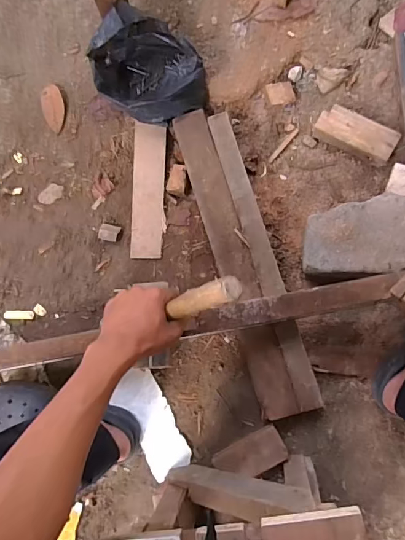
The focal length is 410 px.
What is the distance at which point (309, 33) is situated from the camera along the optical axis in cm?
77.9

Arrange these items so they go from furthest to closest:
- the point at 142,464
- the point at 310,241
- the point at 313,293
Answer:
1. the point at 142,464
2. the point at 310,241
3. the point at 313,293

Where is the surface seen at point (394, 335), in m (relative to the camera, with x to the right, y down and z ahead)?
(0.337, 0.115, 0.714)

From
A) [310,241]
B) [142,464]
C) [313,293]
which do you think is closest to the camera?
[313,293]

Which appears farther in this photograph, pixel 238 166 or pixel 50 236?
pixel 50 236

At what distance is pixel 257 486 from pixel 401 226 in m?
0.455

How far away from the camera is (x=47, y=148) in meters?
0.806

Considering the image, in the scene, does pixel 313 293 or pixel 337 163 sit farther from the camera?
pixel 337 163

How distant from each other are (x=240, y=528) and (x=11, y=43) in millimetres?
946

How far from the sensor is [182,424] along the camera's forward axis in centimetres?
74.7

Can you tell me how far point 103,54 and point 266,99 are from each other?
31.7 centimetres

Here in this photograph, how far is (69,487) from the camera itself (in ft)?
1.171

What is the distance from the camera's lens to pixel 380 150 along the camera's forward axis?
70.5cm

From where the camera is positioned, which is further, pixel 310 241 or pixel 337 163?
pixel 337 163

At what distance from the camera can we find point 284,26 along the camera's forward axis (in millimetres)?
785

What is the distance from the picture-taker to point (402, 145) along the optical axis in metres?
0.718

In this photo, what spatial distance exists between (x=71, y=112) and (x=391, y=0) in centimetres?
67.0

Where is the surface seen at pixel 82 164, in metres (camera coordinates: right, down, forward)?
(-0.234, -0.206, 0.797)

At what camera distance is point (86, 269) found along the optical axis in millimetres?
784

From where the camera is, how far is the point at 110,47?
2.445 feet

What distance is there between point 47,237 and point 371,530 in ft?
2.537

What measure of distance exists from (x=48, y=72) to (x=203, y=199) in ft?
1.384

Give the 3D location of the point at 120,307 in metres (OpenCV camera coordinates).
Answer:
(-0.097, 0.044, 0.485)
